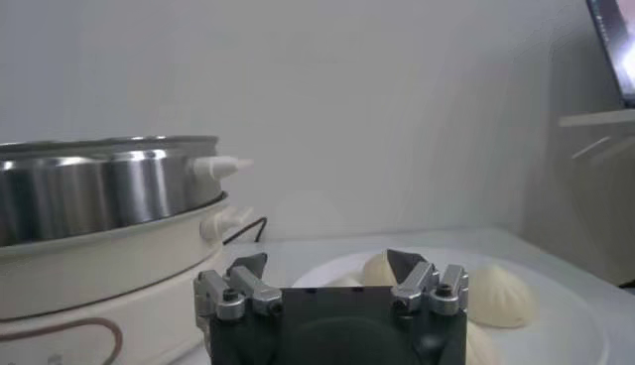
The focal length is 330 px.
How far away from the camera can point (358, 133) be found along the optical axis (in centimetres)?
67.9

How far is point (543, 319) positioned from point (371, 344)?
1.056 ft

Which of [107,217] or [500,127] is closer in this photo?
[107,217]

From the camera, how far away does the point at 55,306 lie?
0.846 ft

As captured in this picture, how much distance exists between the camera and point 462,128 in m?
0.679

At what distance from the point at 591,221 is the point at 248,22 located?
0.844 m

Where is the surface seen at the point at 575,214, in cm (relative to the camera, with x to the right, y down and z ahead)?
(56.0, 5.8, 70.7)

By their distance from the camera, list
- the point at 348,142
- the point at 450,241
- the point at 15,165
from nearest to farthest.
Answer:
the point at 15,165
the point at 450,241
the point at 348,142

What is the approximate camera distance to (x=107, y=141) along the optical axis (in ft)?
0.887

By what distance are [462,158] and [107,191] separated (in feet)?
2.097

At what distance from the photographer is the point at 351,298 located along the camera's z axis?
0.154 metres

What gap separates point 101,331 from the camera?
0.899 ft

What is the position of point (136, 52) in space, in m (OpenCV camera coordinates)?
(-0.372, -0.276, 0.657)

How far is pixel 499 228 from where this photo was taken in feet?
2.240

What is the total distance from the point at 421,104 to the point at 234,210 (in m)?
0.472

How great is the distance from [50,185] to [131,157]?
0.060 m

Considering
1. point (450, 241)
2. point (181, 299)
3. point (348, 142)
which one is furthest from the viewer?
point (348, 142)

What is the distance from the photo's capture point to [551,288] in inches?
14.97

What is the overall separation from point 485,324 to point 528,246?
29.7 centimetres

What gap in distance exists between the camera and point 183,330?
0.324m

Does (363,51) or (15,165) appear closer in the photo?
(15,165)

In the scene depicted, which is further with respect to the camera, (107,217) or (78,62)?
(78,62)

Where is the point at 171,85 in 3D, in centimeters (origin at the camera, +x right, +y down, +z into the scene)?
(-30.5, -21.0, 66.7)
